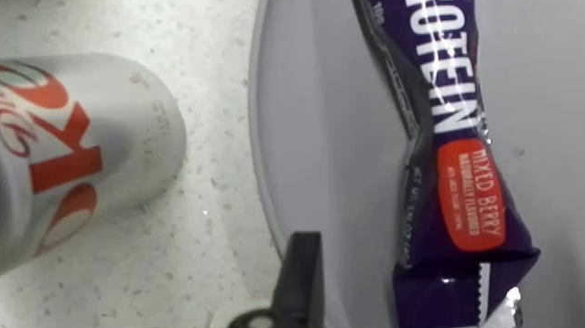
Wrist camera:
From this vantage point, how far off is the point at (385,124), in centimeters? Close to 23.3 centimeters.
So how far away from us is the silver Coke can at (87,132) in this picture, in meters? 0.192 meters, roughly.
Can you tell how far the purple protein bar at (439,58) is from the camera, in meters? Looks like 0.195 meters.
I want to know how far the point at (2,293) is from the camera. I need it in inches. It's about 11.4 inches away.
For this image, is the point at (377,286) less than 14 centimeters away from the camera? No.
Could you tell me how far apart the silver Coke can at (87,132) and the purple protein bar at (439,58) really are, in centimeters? roughly 10.2 centimeters
